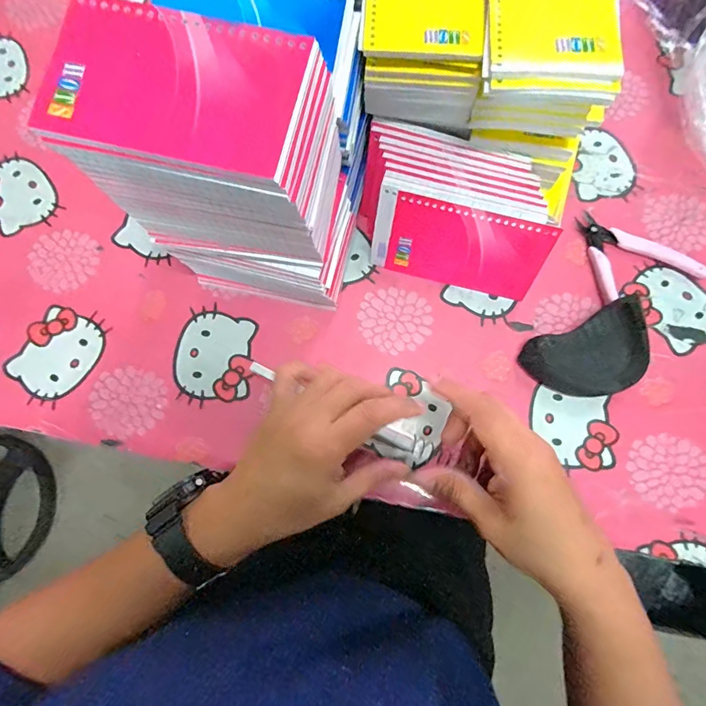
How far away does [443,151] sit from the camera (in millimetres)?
319

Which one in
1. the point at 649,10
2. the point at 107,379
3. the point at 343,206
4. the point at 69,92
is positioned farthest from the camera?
the point at 649,10

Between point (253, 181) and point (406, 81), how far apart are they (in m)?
0.159

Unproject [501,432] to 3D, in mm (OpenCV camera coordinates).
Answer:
(88, 47, 234)

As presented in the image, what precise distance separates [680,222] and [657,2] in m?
0.253

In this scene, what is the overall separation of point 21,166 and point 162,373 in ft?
0.867

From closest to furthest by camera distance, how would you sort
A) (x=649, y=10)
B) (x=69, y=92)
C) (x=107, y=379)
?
(x=69, y=92), (x=107, y=379), (x=649, y=10)

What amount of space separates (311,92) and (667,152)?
387 millimetres

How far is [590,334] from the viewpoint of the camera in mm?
340

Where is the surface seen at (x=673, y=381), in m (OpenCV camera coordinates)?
(0.285, 0.025, 0.349)

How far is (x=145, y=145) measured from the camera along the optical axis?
20.0 cm

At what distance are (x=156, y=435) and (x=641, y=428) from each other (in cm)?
42.1

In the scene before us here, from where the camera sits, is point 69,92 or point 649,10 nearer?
point 69,92

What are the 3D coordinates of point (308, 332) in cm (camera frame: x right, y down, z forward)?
(-4.1, -1.9, 36.9)

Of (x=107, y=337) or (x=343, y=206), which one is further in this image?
(x=107, y=337)

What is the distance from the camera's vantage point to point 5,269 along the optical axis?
386 mm

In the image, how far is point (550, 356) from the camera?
1.135 feet

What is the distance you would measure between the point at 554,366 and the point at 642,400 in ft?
0.269

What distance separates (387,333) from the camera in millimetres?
365

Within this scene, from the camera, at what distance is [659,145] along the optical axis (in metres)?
0.392

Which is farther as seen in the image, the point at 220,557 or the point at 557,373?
the point at 557,373

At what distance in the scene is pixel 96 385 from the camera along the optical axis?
0.363 meters

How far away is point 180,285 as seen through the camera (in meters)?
0.380
